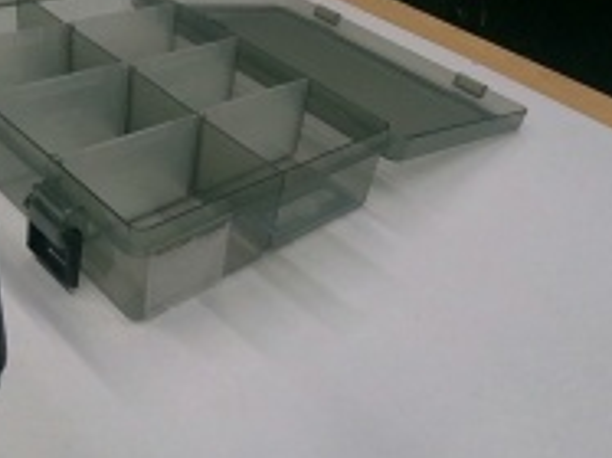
> From the camera, how far is point <139, 171>?
26.7 cm
> Give me the direct distance from point <60, 194> to point <162, 394>.
7.3 cm
> Pick the nearer of point <54, 410> and point <194, 292>.
point <54, 410>
> Where along the depth axis is point <60, 194>, counting from the camera?
23.1 cm
> Which sits further from the lens, point <217, 76> or point <162, 394>?
point <217, 76>
> Find the real distance, not the image one, between point <194, 292> and point <217, 76>.
12.9 cm
> distance point <214, 207> and point <139, 171>
5.1 cm
> Quick one: depth of point <214, 207>?
23.2 cm
